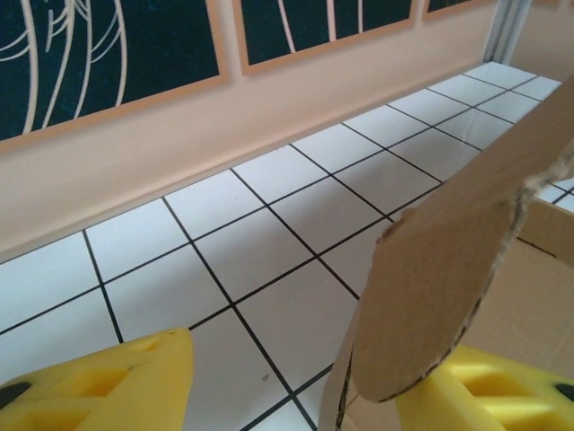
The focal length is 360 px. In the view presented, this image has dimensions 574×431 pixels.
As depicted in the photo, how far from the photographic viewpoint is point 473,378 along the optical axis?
71 mm

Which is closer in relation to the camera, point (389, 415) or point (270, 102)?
point (389, 415)

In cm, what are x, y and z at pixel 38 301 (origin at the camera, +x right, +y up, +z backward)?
(-24.7, -8.3, -35.1)

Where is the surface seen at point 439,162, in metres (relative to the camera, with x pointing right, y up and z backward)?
(0.209, 0.075, -0.477)

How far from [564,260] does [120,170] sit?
0.50m

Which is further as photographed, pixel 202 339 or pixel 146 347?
pixel 202 339

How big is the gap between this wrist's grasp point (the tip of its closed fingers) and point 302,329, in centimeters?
22.7

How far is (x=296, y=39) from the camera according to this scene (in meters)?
0.49

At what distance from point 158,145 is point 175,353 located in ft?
1.39

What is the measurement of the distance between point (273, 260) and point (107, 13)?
0.30 m

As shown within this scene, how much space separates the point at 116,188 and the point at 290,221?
0.766 ft

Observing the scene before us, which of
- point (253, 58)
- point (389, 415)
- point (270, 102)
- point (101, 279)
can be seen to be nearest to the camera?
point (389, 415)

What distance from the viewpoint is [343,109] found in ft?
1.97

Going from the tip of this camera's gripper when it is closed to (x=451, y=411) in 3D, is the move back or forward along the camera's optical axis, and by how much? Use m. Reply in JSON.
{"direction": "back", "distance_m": 0.032}

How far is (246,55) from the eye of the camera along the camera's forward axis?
46.2cm

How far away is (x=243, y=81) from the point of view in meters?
0.48

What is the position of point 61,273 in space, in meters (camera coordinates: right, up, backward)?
(-0.239, -0.060, -0.375)

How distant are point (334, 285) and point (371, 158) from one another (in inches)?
8.72

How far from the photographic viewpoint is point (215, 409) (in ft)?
0.88

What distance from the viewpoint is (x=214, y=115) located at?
482 mm

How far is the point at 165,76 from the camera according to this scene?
42.1 cm

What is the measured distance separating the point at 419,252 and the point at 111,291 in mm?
346

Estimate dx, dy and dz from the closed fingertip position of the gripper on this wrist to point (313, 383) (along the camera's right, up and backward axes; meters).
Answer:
(0.021, -0.096, -0.184)

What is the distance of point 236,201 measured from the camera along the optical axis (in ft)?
1.45

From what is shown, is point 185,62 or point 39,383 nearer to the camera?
point 39,383

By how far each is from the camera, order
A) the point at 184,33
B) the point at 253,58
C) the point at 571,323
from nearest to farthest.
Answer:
the point at 571,323 → the point at 184,33 → the point at 253,58

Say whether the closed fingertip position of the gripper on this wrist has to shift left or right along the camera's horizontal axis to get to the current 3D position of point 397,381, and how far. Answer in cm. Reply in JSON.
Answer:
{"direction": "right", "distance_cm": 2.1}
